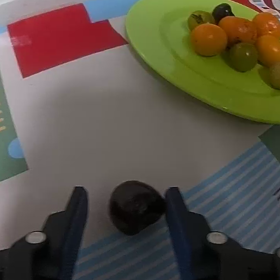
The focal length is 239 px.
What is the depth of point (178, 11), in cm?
24.8
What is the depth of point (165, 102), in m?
0.179
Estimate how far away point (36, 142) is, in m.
0.153
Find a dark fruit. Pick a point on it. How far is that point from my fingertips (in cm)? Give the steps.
Where the fingertips would meet: at (125, 194), depth ≈ 13.1 cm
Dark fruit: at (136, 212), depth ≈ 10.9 cm
Forward = object depth − fingertip depth = 10.9 − 13.1 = -2.2 cm
Right of the fingertips ≈ 0.6 cm
Down from the fingertips ≈ 0.3 cm
Straight-line distance = √(forward² + right² + down²) = √((-2.2)² + 0.6² + 0.3²) = 2.3 cm
